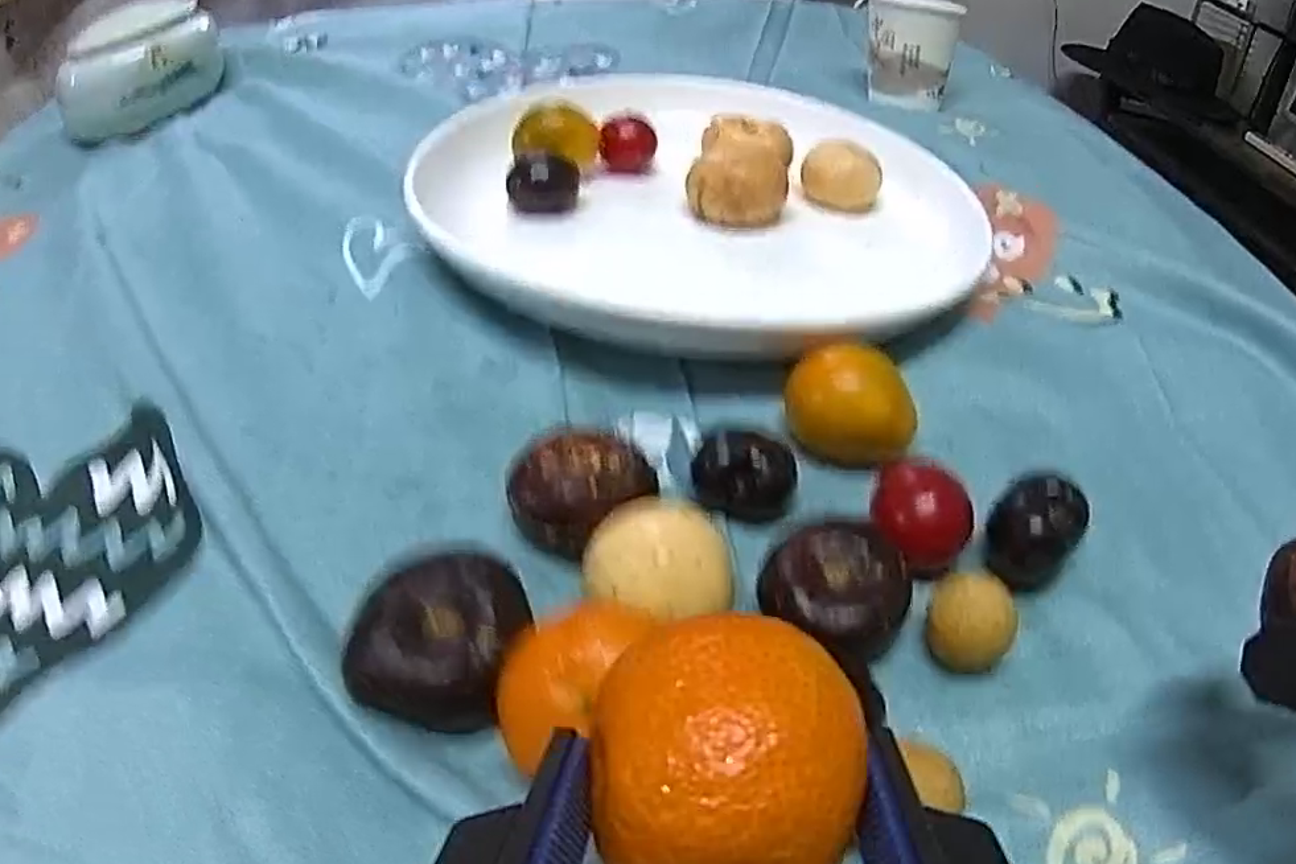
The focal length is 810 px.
Width-wise, the red tomato at [920, 504] comes in at 3.2 centimeters.
When the paper cup and the white plate are compared by camera distance, the farther is the paper cup.
The z-distance from the camera to the red tomato at [920, 504] is 21.9 centimeters.
